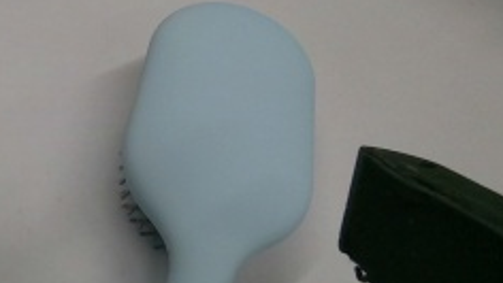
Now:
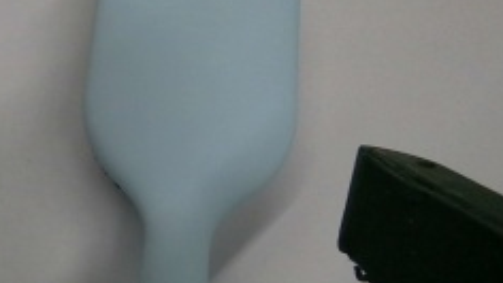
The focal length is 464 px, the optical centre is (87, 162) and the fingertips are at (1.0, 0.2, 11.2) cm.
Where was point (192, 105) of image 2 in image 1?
[222, 155]
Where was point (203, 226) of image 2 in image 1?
[227, 261]
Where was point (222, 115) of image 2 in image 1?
[248, 167]
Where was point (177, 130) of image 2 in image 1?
[208, 174]
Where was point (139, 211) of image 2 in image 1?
[166, 242]
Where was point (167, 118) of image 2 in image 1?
[199, 162]
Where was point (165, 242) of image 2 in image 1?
[190, 270]
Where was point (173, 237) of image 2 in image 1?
[198, 266]
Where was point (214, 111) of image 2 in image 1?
[241, 162]
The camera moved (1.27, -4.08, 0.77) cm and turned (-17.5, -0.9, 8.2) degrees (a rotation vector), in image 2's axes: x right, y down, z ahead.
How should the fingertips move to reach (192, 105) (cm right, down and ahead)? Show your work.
Same point in image 1: (222, 155)
Lens distortion: small
Without the rotation = (222, 155) rotated by (17.5, 0.9, -8.2) degrees = (225, -14)
Shift in y = -14 − 105 = -119 px
Pixels from centre = -14 − 162 = -176 px
Depth = (focal length × move down − pixels from centre × move ahead) / shift = (464 × (-4.08) − (-176) × 0.77) / (-119) = (-1893.12 − (-135.52)) / (-119) = -1757.6 / (-119) = 14.8 cm
Right of the camera = (x − centre x) × depth / focal length = (192 − 87) × 14.8 / 464 = 3.3 cm
Down from the camera = (y − centre y) × depth / focal length = (105 − 162) × 14.8 / 464 = -1.8 cm
From the fingertips = (right, down, depth) − fingertips = (3.3, -1.8, 14.8) − (1.0, 0.2, 11.2) = (2.3, -2.0, 3.6) cm
Between the fingers? no
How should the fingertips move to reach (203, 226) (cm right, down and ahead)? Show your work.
Same point in image 1: (227, 261)
Lens distortion: small
Without the rotation = (227, 261) rotated by (17.5, 0.9, -8.2) degrees = (236, 97)
Shift in y = 97 − 226 = -129 px
Pixels from centre = 97 − 162 = -65 px
Depth = (focal length × move down − pixels from centre × move ahead) / shift = (464 × (-4.08) − (-65) × 0.77) / (-129) = (-1893.12 − (-50.05)) / (-129) = -1843.07 / (-129) = 14.3 cm
Right of the camera = (x − centre x) × depth / focal length = (203 − 87) × 14.3 / 464 = 3.6 cm
Down from the camera = (y − centre y) × depth / focal length = (226 − 162) × 14.3 / 464 = 2.0 cm
From the fingertips = (right, down, depth) − fingertips = (3.6, 2.0, 14.3) − (1.0, 0.2, 11.2) = (2.6, 1.8, 3.1) cm
Between the fingers? no
